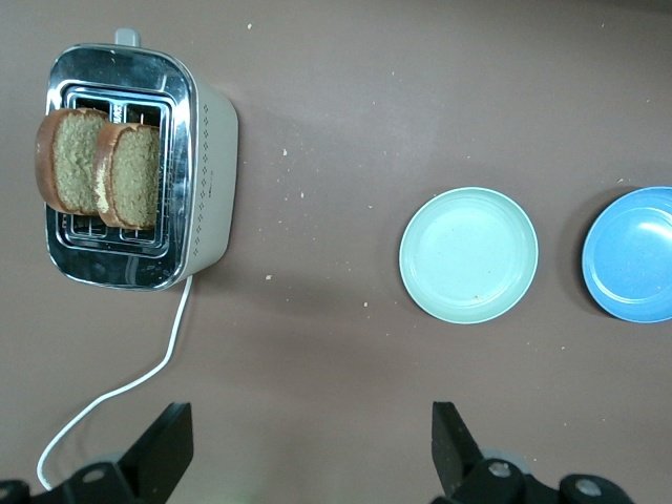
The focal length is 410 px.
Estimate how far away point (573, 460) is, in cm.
64.9
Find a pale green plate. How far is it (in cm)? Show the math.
Pixel: (467, 254)
Edge pixels: (399, 255), (538, 255)
Size in pixels = 538 - 399 = 139 px
True size: about 19.8 cm
Depth = focal length * true size / size in pixels = 410 * 19.8 / 139 = 58.4 cm
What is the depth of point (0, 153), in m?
0.588
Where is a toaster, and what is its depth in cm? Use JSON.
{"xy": [205, 179], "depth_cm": 45.0}
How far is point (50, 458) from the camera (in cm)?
66.5
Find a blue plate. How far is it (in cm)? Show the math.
Pixel: (634, 255)
Edge pixels: (626, 194), (626, 320)
Size in pixels = 320 - 194 = 126 px
True size: about 18.4 cm
Depth = focal length * true size / size in pixels = 410 * 18.4 / 126 = 59.9 cm
